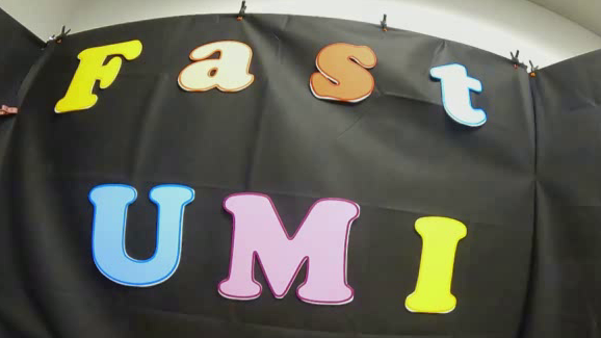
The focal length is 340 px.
The surface at (179, 285) is at a depth of 33.2 inches.
The surface at (147, 137) is at a depth of 37.7 inches.
The camera sees the surface at (303, 213) at a depth of 36.4 inches.
The actual distance between the surface at (566, 210) and the surface at (303, 213) is close to 33.6 inches.
In this image, the depth of the surface at (269, 280) is roughly 33.9 inches.
The Euclidean distance from the surface at (269, 280) to the surface at (130, 245) measures 16.5 inches.
The surface at (179, 285) and the surface at (147, 137) sit about 19.9 inches from each other.
